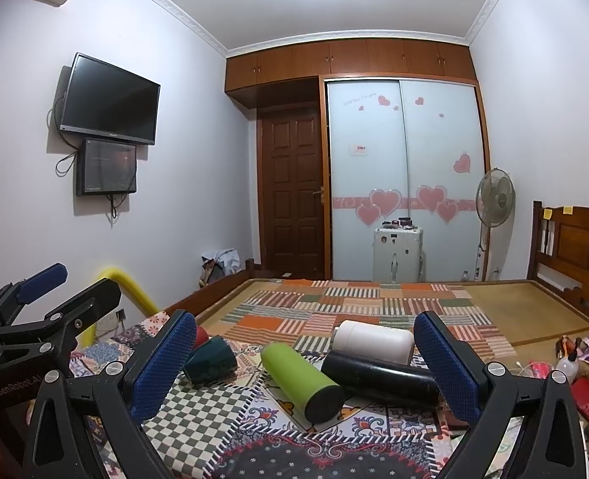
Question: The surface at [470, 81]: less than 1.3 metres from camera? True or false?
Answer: false

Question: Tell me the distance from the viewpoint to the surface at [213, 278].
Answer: about 2.08 metres

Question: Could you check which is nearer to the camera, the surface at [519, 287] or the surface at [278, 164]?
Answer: the surface at [519, 287]

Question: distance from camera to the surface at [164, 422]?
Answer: about 0.27 metres

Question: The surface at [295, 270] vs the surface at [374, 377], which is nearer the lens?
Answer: the surface at [374, 377]

